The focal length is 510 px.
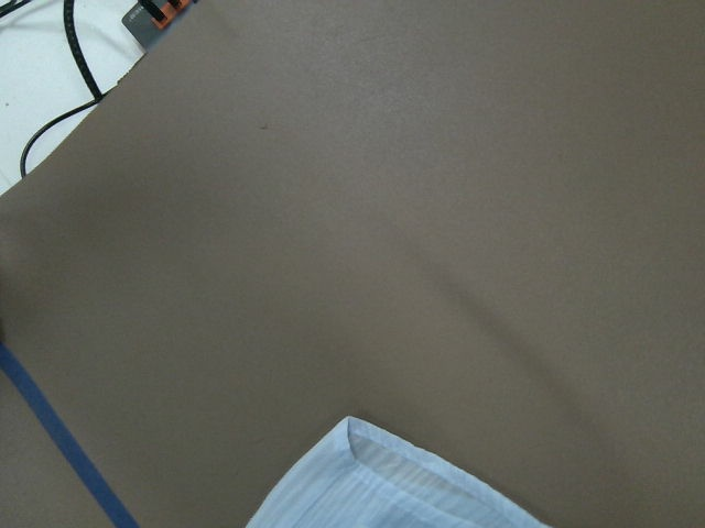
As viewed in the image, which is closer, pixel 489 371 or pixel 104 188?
pixel 489 371

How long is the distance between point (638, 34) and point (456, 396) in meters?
0.190

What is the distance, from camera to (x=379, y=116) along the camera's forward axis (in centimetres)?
25.4

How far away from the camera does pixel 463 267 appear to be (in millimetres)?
238

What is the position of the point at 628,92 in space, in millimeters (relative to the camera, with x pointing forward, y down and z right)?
(236, -79, 127)

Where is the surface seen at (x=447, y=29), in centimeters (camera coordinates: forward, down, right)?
(25.3, -11.6, 4.7)

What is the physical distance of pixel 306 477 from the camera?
0.236 meters

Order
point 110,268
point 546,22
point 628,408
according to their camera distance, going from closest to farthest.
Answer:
point 628,408 < point 546,22 < point 110,268

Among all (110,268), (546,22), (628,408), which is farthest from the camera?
(110,268)

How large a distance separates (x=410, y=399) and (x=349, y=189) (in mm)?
105

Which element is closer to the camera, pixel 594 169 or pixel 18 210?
pixel 594 169

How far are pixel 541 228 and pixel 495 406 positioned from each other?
0.276 feet

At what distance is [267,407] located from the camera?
244mm

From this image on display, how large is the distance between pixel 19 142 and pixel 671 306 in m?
0.452

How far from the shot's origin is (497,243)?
23.7cm

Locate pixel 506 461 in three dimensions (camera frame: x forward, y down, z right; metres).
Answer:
(0.225, 0.088, 0.067)

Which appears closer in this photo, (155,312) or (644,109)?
(644,109)

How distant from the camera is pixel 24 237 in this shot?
10.85 inches

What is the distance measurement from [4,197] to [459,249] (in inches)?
9.74

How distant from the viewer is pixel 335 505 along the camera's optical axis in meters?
0.232

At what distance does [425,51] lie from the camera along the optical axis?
25.4cm

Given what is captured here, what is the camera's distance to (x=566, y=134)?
0.238m
